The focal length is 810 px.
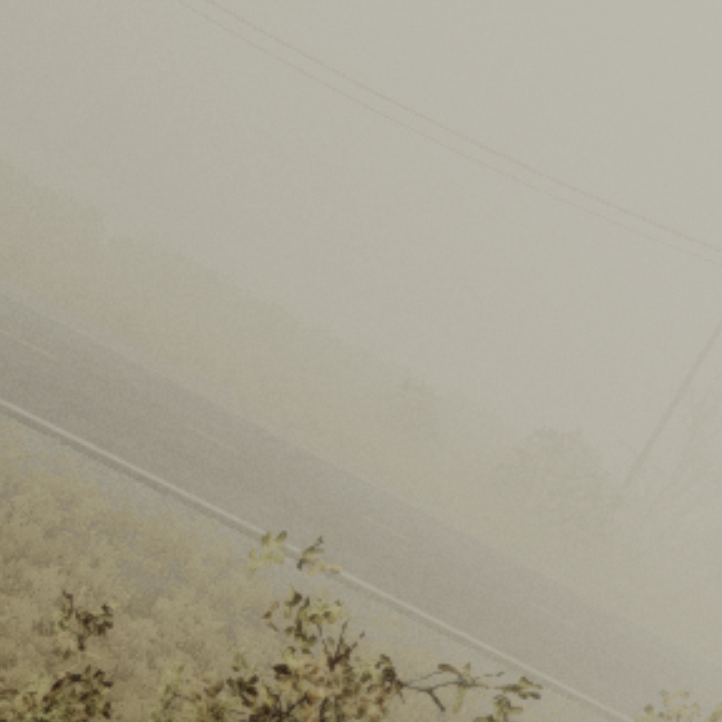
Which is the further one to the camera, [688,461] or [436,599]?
[688,461]

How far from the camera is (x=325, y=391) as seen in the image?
3197cm

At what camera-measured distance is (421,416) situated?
32.7 metres

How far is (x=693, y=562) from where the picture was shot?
34933 mm

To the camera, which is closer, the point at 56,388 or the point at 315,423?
the point at 56,388

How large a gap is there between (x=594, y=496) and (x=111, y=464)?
61.1 feet

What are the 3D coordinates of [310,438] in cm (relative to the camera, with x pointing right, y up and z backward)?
(-157, -261, -2578)

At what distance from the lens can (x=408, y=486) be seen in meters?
26.3

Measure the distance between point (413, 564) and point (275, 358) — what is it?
53.1 feet

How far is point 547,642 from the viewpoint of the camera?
61.0 ft

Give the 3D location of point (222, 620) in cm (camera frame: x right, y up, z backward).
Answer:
(-229, -438, -1327)

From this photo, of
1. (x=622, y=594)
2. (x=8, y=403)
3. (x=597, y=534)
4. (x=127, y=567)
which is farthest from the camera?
(x=597, y=534)

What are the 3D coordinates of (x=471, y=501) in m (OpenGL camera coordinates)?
(3.83, -4.93, -27.17)

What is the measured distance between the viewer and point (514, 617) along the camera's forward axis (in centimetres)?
1902

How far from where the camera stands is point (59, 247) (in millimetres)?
30956

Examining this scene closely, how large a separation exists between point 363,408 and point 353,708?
93.5 ft

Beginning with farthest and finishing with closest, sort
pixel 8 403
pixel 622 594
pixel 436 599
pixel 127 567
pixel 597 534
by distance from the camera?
pixel 597 534, pixel 622 594, pixel 436 599, pixel 8 403, pixel 127 567

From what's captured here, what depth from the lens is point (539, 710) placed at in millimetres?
15627

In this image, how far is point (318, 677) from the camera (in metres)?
4.81

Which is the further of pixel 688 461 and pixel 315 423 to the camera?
pixel 688 461

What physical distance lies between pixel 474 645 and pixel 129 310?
681 inches

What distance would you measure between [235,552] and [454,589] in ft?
19.3
